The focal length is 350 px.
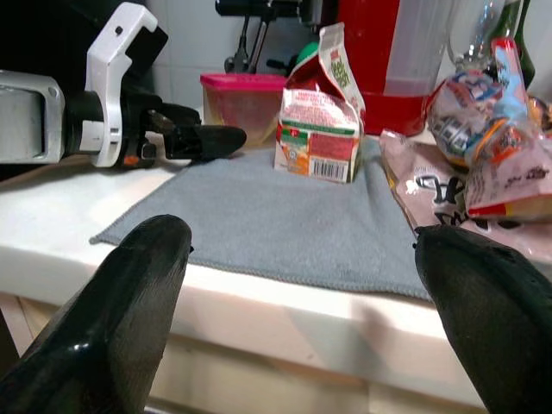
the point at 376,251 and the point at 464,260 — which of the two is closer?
the point at 464,260

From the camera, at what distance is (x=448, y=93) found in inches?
8.36

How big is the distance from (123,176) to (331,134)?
0.160m

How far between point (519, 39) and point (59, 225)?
58.7 cm

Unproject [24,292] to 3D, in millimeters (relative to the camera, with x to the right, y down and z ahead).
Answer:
(-138, 49, 191)

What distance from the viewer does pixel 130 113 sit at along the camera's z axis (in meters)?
0.264

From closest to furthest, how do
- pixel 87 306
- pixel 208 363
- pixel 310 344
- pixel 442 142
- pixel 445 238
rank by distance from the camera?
1. pixel 87 306
2. pixel 445 238
3. pixel 310 344
4. pixel 208 363
5. pixel 442 142

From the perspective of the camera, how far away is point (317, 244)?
0.621ft

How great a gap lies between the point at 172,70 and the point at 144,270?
71.7 centimetres

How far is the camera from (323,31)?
0.815 feet

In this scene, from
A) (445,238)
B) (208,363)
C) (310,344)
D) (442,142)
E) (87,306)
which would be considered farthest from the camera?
(442,142)

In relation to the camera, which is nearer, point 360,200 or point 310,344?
point 310,344

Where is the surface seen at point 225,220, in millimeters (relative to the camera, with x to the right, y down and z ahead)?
(-30, 10, 209)

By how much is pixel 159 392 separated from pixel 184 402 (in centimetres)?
1.6

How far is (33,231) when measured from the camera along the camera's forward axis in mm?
191

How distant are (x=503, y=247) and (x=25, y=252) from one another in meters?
0.207

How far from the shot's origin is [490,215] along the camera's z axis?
161 mm

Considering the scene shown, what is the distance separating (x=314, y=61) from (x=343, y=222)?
0.417 ft

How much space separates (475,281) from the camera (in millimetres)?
74

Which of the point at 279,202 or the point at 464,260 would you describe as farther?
the point at 279,202

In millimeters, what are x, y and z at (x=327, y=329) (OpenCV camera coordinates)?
(23, 56, 154)

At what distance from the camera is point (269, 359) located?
0.571ft

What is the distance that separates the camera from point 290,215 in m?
0.220
